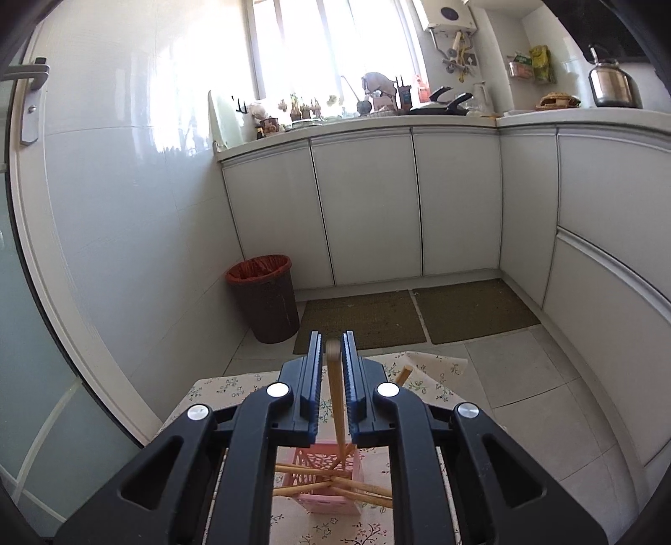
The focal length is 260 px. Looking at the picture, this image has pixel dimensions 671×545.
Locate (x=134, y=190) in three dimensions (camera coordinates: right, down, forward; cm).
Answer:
(-52.4, -23.2, 51.4)

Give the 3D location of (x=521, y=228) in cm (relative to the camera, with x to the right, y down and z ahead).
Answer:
(75.7, -19.4, 81.2)

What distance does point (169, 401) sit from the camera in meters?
0.561

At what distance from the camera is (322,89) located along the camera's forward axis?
132.0 centimetres

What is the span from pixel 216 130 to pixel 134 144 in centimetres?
49.1

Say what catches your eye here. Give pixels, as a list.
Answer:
- wooden chopstick (336,403)

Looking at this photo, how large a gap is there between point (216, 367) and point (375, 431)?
922mm

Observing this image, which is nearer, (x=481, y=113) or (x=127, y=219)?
(x=127, y=219)

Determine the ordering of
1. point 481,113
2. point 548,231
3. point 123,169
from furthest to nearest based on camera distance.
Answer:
point 481,113, point 548,231, point 123,169

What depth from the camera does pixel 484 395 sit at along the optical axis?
59.5 centimetres

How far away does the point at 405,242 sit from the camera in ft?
3.471

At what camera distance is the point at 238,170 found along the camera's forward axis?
0.975m

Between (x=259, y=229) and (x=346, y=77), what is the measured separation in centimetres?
114.5

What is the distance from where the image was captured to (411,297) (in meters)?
1.140

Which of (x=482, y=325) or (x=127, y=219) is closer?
(x=127, y=219)

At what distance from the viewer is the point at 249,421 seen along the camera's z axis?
0.062 m

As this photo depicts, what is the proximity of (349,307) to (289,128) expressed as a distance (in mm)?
1051

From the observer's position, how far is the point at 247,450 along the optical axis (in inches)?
2.03
